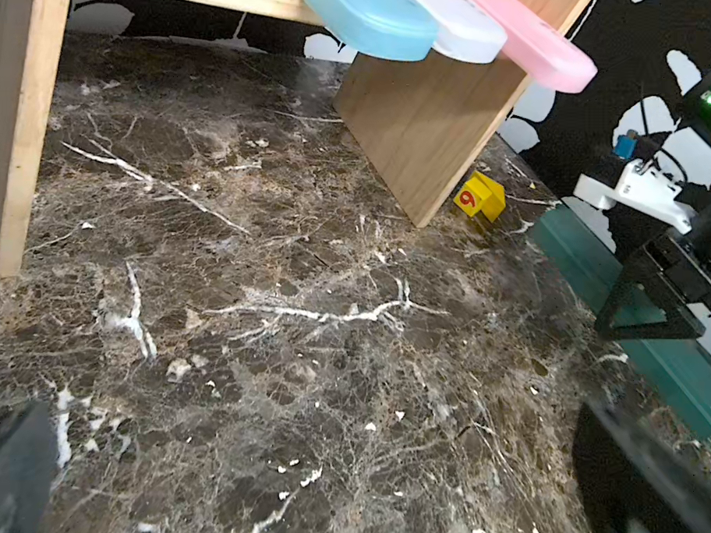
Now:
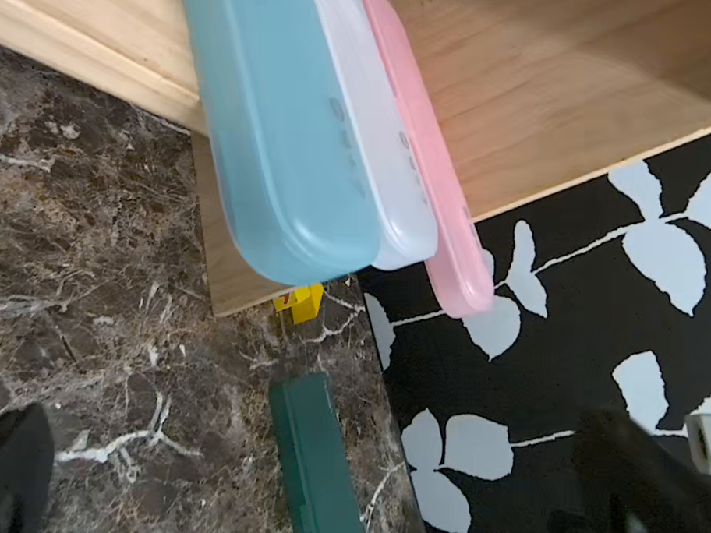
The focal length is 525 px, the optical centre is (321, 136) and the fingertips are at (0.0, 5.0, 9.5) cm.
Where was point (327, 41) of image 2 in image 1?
out of view
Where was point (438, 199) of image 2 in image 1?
[504, 17]
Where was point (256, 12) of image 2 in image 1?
out of view
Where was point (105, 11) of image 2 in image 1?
out of view
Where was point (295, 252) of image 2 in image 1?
[373, 26]
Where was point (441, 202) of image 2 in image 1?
[508, 18]
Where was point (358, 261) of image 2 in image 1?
[425, 33]
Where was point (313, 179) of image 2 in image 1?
out of view
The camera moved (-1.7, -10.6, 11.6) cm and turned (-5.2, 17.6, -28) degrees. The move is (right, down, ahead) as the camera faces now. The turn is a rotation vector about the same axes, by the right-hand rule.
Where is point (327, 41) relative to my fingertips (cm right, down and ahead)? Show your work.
Same point in image 1: out of view, so can't triangulate
Estimated depth ~ 22.2 cm
Right of the camera ~ 0.3 cm
Down from the camera ~ -3.7 cm
Offset = (right, down, depth) - fingertips = (0.3, -3.7, 22.2) - (0.0, 5.0, 9.5) = (0.3, -8.7, 12.7) cm
Between the fingers? no
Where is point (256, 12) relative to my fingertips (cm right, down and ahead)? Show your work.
Same point in image 1: out of view, so can't triangulate
Estimated depth ~ 17.3 cm
Right of the camera ~ -2.2 cm
Down from the camera ~ -3.8 cm
Offset = (right, down, depth) - fingertips = (-2.2, -3.8, 17.3) - (0.0, 5.0, 9.5) = (-2.2, -8.8, 7.8) cm
Between the fingers? no
